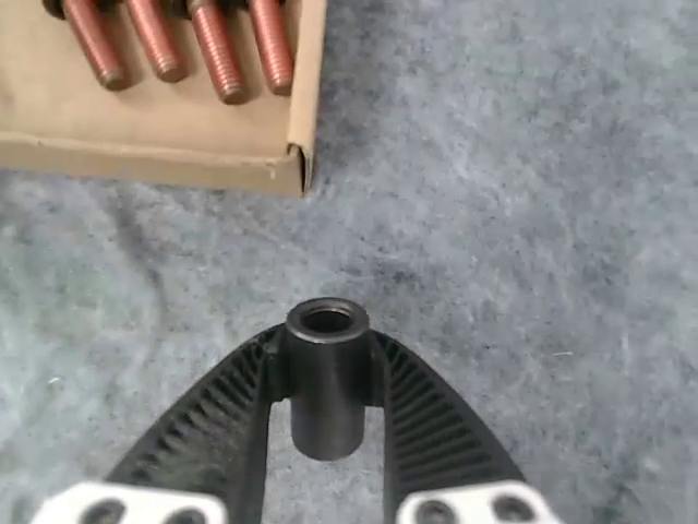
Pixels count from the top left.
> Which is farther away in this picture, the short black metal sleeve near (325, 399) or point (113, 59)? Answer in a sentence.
Given the short black metal sleeve near (325, 399) and point (113, 59), the farther one from the lens is point (113, 59).
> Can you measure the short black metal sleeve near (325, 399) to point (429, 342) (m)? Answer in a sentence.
The distance separating the short black metal sleeve near (325, 399) and point (429, 342) is roughly 0.04 m.
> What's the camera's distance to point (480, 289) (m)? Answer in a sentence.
Point (480, 289) appears at a camera distance of 0.15 m.
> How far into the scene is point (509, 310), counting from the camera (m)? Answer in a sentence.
Looking through the camera, point (509, 310) is about 0.15 m away.
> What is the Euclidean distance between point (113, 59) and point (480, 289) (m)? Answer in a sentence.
The distance separating point (113, 59) and point (480, 289) is roughly 0.14 m.
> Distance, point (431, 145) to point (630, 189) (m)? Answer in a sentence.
The real-world distance between point (431, 145) and point (630, 189) is approximately 0.07 m.
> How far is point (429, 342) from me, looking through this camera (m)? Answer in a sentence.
The range from the camera to point (429, 342) is 0.15 m.
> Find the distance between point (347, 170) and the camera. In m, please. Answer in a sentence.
In camera coordinates, point (347, 170) has a depth of 0.16 m.
